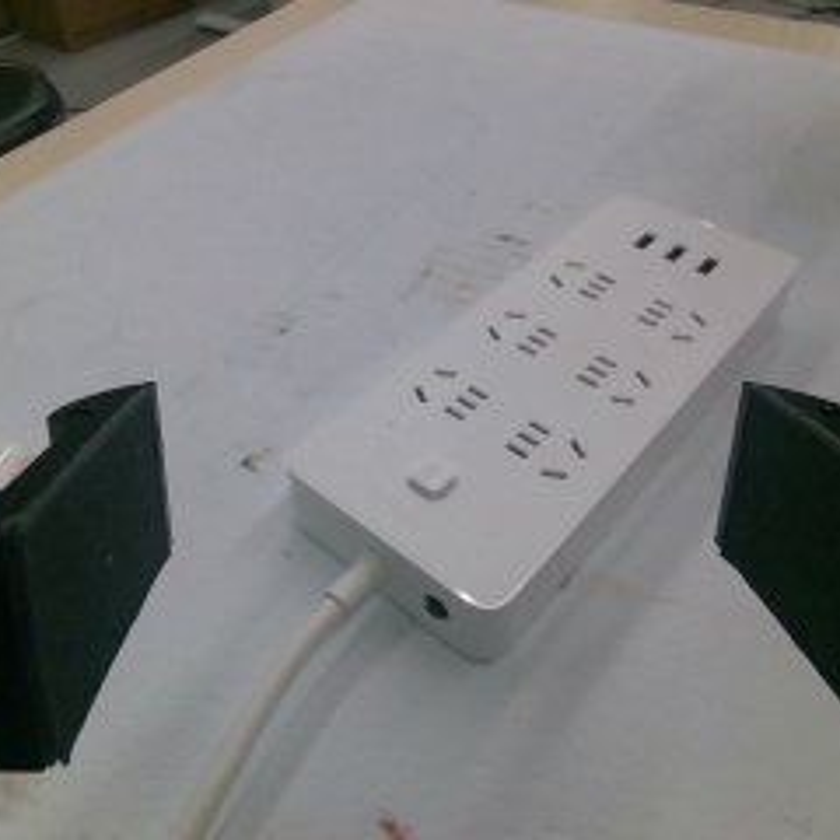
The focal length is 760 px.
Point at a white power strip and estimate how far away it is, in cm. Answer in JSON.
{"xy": [474, 474], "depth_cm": 23.6}
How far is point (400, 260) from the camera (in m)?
0.37
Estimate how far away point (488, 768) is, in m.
0.20
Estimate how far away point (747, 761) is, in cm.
20.4
